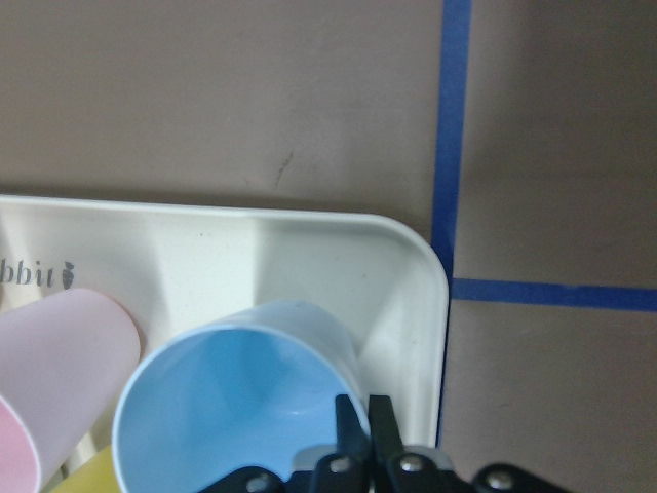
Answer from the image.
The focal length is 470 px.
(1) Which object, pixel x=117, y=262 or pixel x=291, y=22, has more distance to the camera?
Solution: Pixel x=117, y=262
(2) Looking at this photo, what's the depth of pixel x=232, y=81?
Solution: Roughly 20.0 centimeters
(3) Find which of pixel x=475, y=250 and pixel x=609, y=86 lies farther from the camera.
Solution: Pixel x=475, y=250
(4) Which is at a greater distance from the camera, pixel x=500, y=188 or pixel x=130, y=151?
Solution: Pixel x=130, y=151
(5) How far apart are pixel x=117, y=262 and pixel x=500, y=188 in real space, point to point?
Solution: Roughly 18.7 centimeters
